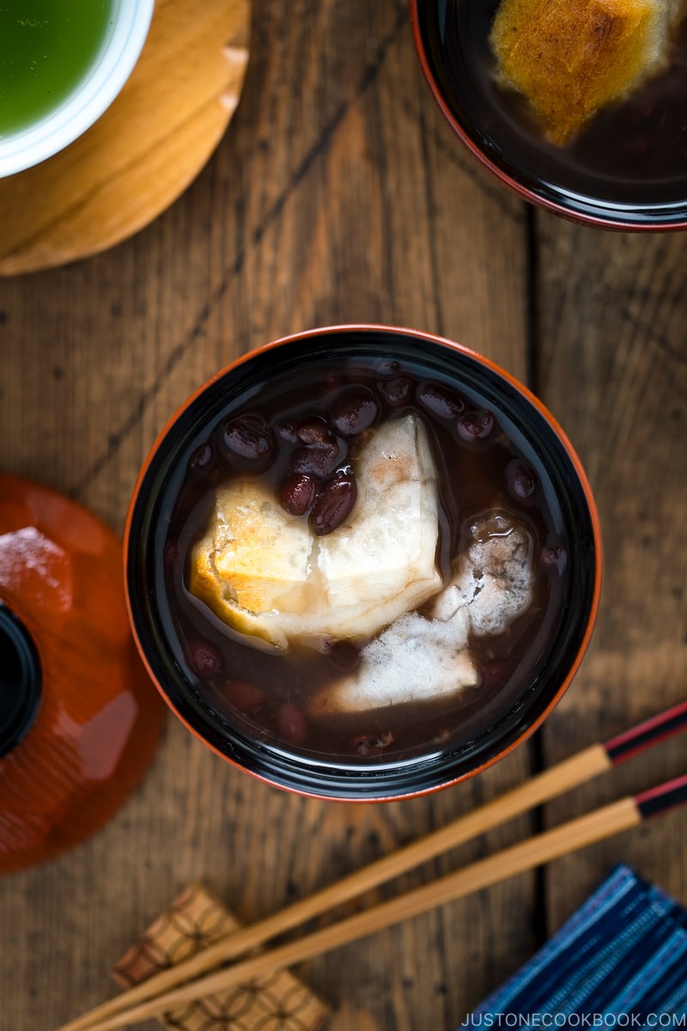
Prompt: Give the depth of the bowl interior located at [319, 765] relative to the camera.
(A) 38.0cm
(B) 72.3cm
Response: (A) 38.0cm

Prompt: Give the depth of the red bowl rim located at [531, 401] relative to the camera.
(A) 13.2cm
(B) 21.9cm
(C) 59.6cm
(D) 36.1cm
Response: (D) 36.1cm

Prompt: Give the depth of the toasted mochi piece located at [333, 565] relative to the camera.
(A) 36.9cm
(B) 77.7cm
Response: (A) 36.9cm

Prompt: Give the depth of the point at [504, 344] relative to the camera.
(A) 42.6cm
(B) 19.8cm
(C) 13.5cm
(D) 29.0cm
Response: (A) 42.6cm

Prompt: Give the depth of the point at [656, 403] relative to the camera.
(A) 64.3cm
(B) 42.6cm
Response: (B) 42.6cm

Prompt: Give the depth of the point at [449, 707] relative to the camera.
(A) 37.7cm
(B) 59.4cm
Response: (A) 37.7cm

